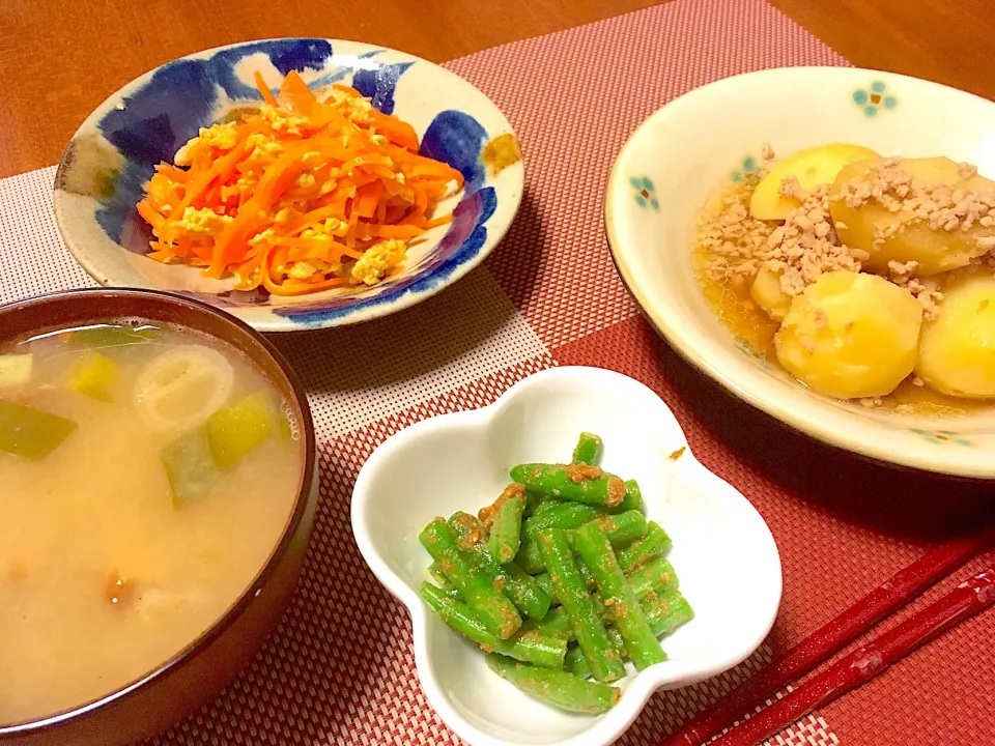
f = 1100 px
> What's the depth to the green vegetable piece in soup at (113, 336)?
Approximately 31.3 cm.
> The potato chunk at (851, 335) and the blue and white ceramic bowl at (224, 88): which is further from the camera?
The blue and white ceramic bowl.
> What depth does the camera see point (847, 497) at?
Approximately 33.9 cm.
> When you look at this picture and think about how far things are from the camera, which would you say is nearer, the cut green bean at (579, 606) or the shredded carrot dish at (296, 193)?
The cut green bean.
